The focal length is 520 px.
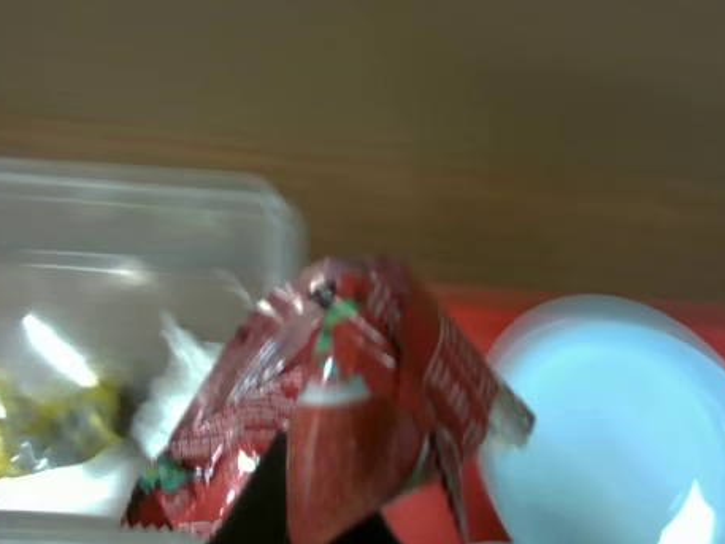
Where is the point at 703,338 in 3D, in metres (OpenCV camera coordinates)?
(0.236, 0.046, 0.379)

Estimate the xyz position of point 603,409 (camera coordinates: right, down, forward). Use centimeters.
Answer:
(15.5, 8.9, 34.7)

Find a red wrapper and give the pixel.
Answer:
(335, 384)

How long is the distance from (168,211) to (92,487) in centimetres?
16.8

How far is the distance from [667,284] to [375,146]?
0.236m

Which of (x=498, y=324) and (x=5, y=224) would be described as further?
(x=498, y=324)

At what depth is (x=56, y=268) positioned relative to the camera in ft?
1.096

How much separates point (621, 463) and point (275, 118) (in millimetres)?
329

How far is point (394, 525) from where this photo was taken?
303 mm

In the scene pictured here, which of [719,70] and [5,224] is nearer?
[5,224]

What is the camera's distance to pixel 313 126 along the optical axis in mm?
389

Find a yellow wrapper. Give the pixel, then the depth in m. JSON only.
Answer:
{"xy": [38, 429], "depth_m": 0.292}

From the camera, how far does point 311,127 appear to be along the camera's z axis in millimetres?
391

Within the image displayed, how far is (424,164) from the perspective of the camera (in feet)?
1.337

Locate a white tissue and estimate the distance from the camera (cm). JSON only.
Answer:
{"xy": [181, 376], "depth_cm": 30.0}

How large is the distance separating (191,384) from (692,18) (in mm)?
380

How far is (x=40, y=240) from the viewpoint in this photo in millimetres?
315

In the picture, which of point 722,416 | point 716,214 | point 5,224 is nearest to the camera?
point 5,224

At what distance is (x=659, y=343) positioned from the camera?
0.369 meters

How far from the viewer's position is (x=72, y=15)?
1.056 feet
